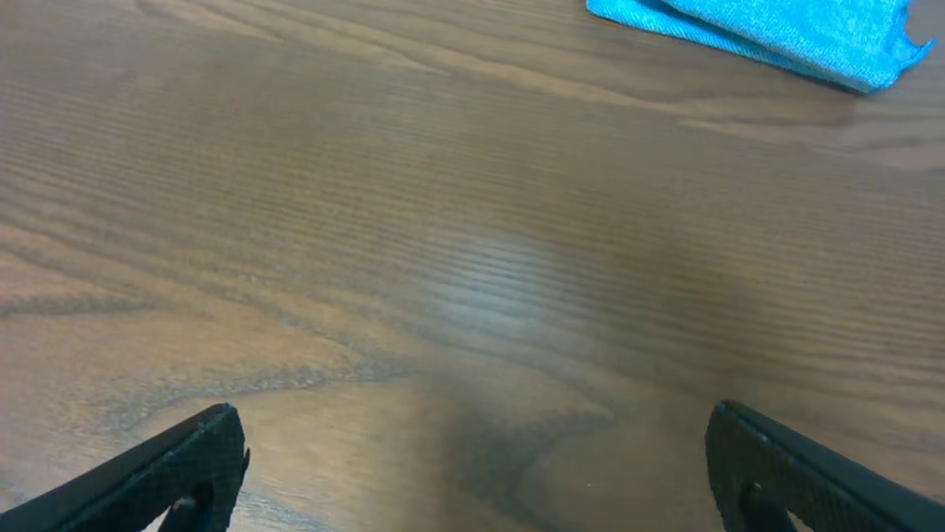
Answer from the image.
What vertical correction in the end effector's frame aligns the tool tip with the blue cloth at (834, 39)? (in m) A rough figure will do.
It's 0.08 meters up in the gripper's frame.
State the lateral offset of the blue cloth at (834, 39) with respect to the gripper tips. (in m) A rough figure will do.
My estimate is 0.22 meters right.
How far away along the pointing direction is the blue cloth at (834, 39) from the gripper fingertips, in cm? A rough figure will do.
It's 25 centimeters.
